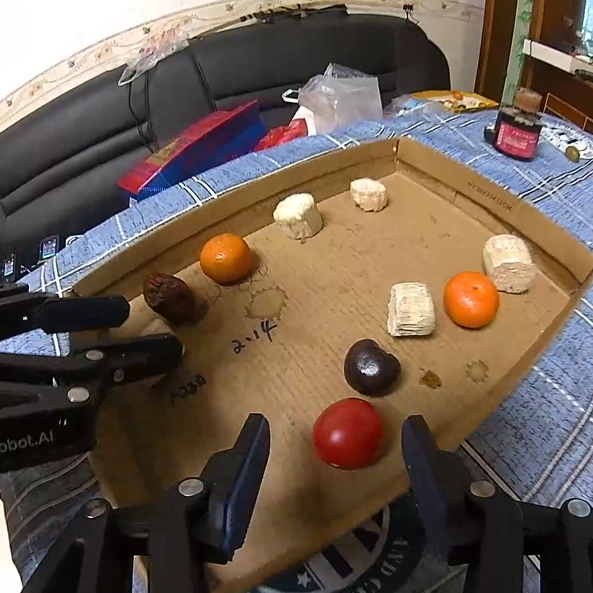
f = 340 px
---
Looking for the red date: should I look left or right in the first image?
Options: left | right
left
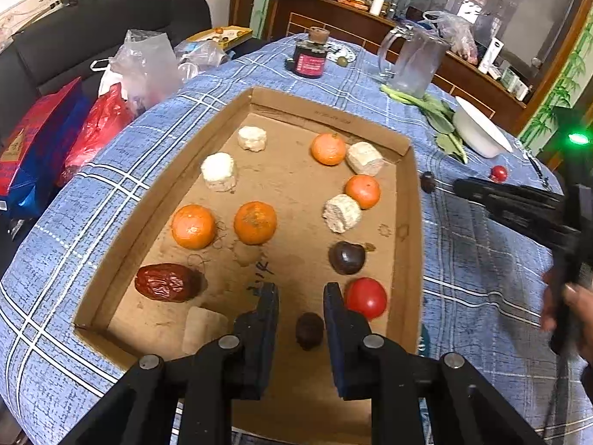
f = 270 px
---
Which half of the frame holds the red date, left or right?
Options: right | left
left
